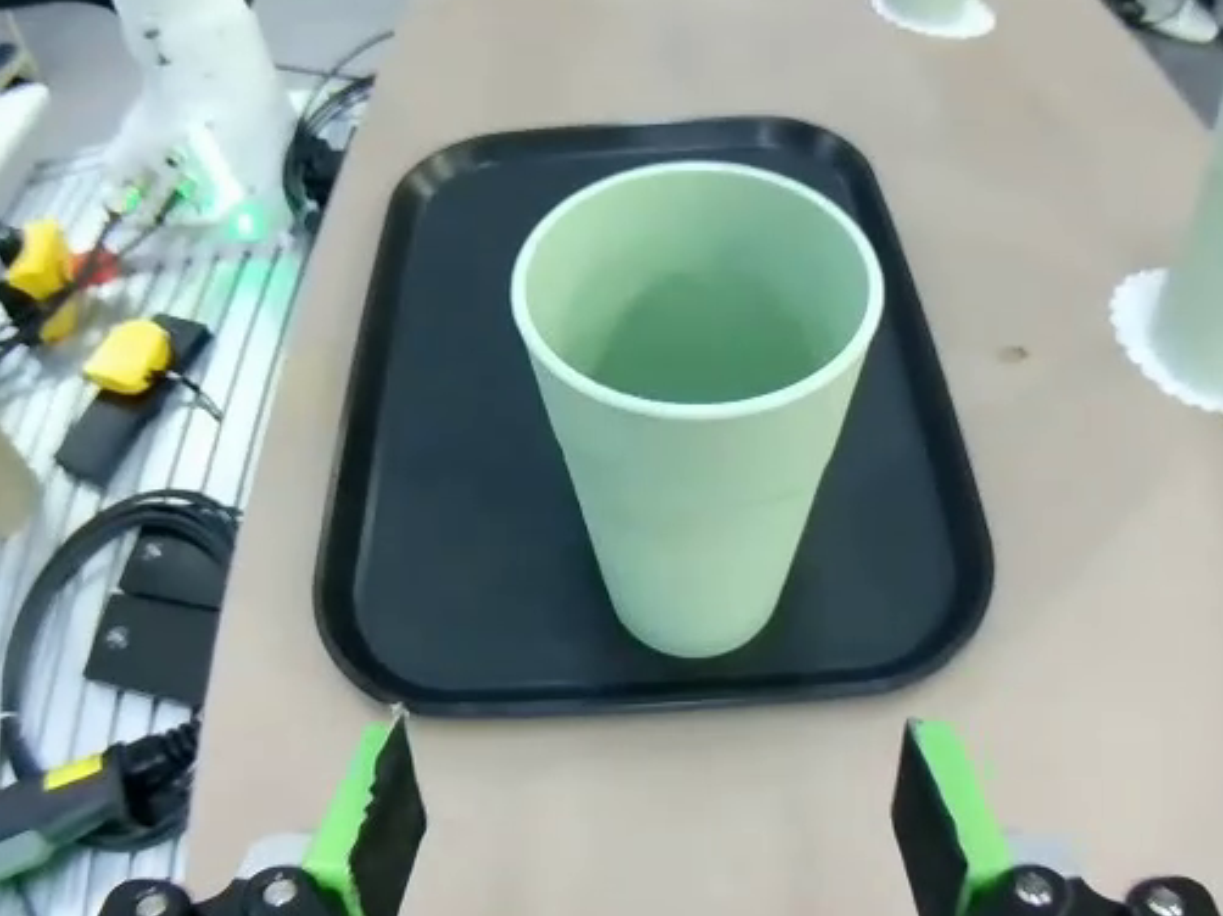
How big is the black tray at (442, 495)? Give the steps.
Actual span ≈ 26.3 cm
Opposite edges: (343, 436), (949, 397)
Apparent span = √((949 - 343)² + (436 - 397)²) = 607 px
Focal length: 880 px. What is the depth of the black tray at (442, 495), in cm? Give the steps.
Depth = focal length × actual span / apparent span = 880 × 26.3 / 607 = 38.1 cm
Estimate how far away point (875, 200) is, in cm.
43.2
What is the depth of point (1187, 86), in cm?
205.9
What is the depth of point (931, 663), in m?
0.299
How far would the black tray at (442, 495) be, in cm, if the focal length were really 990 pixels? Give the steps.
Depth = focal length × actual span / apparent span = 990 × 26.3 / 607 = 42.9 cm
